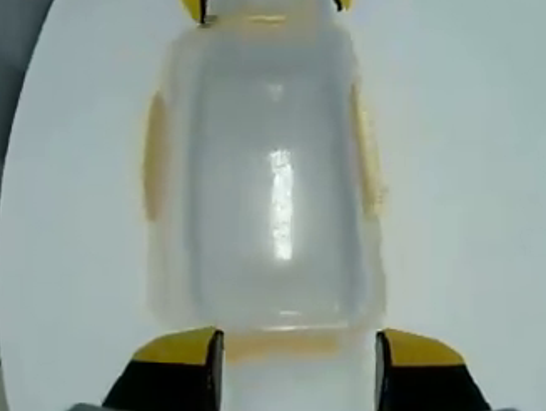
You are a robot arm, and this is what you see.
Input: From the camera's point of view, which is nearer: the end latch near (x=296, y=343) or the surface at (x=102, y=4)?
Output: The end latch near (x=296, y=343)
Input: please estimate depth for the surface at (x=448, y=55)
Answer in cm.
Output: 25.3 cm
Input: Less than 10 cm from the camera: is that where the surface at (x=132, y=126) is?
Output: No
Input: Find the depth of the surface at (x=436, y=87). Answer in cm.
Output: 24.7 cm
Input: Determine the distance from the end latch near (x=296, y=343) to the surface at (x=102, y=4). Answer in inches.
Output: 13.7 in
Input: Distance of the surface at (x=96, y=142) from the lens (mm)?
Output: 249 mm
